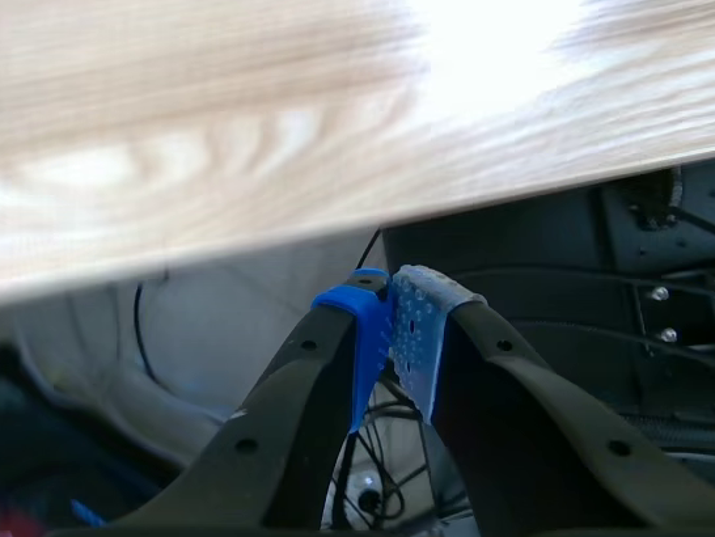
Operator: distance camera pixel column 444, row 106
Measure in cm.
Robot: about 15 centimetres
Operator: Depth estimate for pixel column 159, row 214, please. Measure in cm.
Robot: about 14 centimetres
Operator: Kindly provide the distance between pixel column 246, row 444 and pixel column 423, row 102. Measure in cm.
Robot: about 11 centimetres
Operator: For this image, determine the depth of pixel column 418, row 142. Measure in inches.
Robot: about 6 inches
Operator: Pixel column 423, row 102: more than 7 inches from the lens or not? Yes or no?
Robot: no
